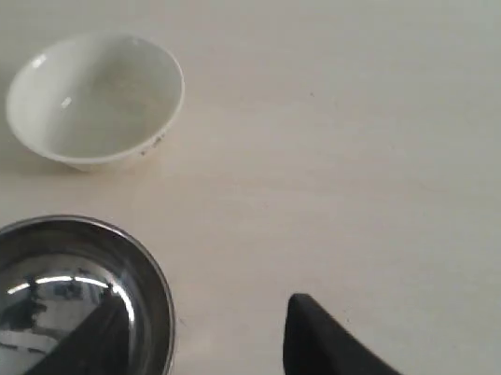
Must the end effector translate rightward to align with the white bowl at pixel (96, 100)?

No.

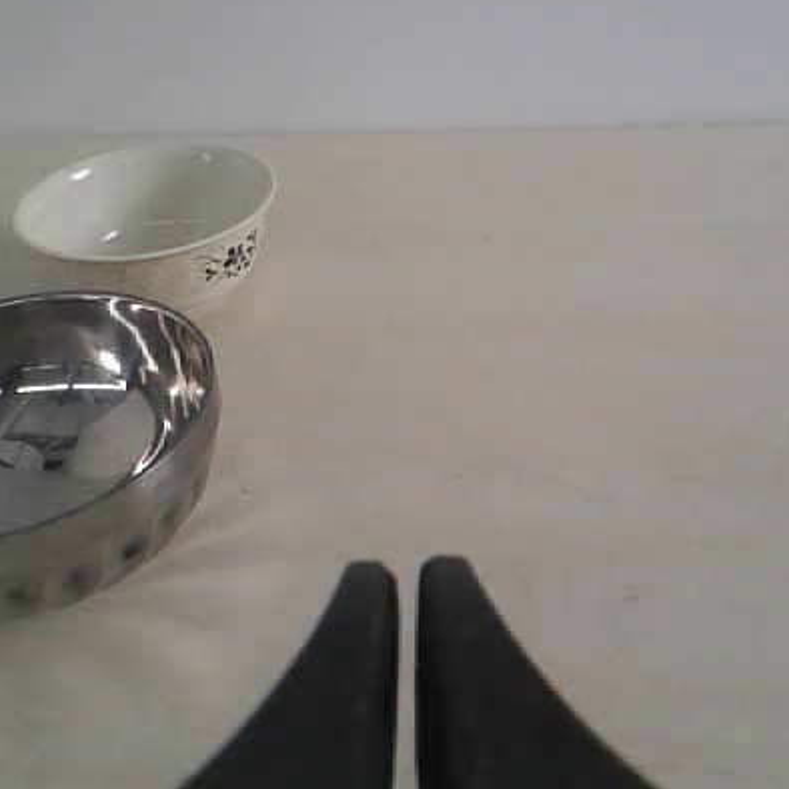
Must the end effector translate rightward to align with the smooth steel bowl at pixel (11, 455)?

No.

